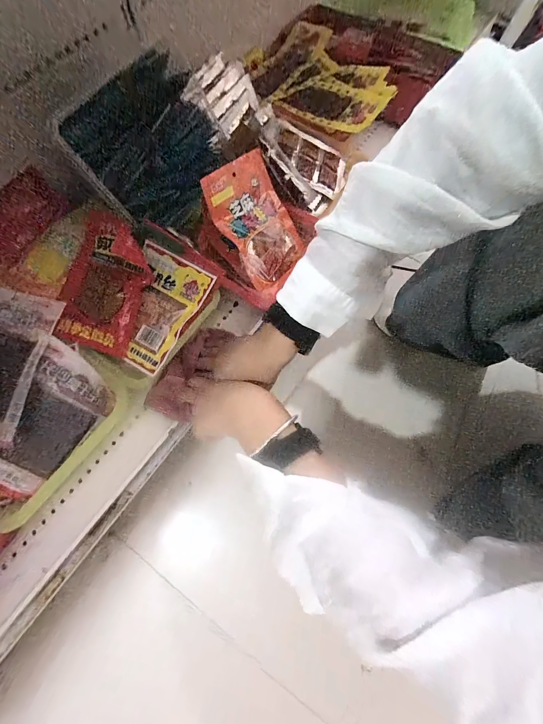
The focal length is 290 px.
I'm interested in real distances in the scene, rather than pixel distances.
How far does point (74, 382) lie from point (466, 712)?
0.429 metres

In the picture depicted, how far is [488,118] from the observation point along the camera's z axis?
0.594 ft

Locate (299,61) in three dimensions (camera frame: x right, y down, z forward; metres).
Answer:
(0.050, -0.548, 0.522)

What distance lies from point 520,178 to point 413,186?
63mm

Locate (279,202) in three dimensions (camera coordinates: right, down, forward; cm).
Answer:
(1.2, -23.1, 41.5)

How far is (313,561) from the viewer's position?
0.206 metres

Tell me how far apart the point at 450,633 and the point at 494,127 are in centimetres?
30.3

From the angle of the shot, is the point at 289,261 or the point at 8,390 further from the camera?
the point at 289,261

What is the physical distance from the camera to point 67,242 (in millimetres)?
377

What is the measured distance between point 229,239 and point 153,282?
11.6 cm

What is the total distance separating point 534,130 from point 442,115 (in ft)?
0.182

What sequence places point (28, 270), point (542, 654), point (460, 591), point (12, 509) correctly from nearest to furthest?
point (542, 654), point (460, 591), point (12, 509), point (28, 270)

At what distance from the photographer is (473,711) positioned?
14.3 cm

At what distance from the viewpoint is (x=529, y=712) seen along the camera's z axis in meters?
0.133

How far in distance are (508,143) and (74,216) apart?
45.2 centimetres

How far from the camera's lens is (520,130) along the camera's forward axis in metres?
0.174

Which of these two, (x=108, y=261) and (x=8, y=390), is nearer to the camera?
(x=8, y=390)

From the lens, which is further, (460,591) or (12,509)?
(12,509)

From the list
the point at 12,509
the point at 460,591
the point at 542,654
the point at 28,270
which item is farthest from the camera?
the point at 28,270

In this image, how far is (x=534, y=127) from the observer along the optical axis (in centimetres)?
16.9

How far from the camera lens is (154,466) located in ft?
1.331

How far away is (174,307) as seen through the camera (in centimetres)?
38.0

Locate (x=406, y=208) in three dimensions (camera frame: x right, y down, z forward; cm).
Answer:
(10.5, -12.0, 22.3)
